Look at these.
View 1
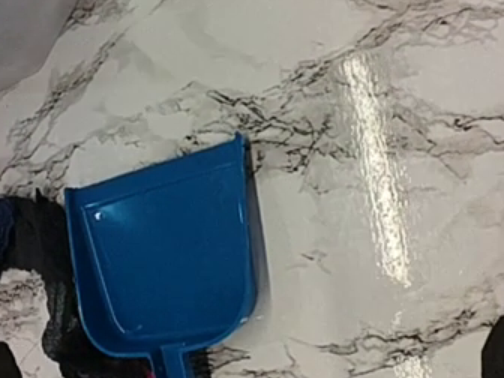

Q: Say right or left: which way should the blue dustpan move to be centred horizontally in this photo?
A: right
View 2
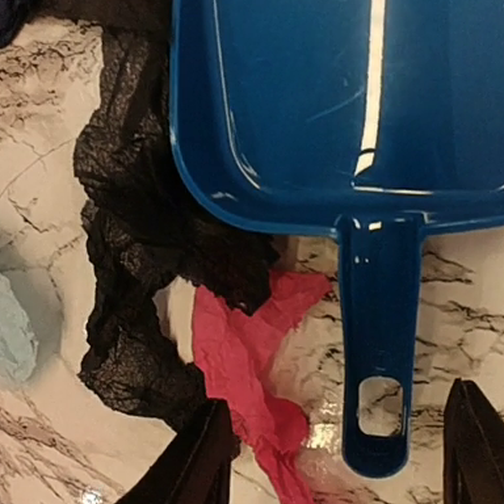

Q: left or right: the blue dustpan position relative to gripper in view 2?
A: right
